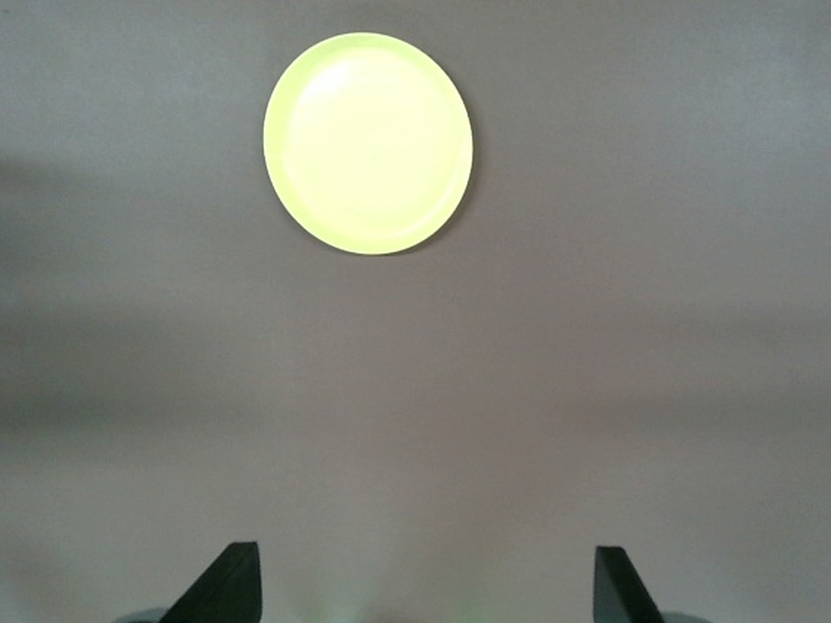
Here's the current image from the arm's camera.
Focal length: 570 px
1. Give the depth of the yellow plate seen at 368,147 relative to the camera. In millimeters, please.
512 mm
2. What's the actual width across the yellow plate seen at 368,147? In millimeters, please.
184 mm
